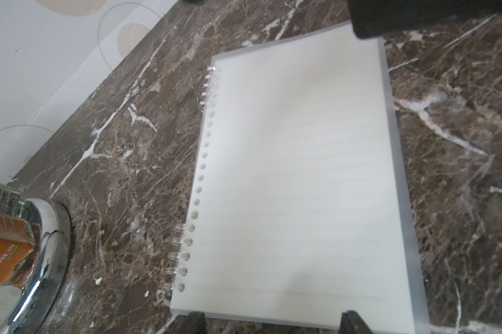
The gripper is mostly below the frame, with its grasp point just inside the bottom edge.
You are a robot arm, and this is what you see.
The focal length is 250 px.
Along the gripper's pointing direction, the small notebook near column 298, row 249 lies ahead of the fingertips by 0.06 m.
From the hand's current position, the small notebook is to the right.
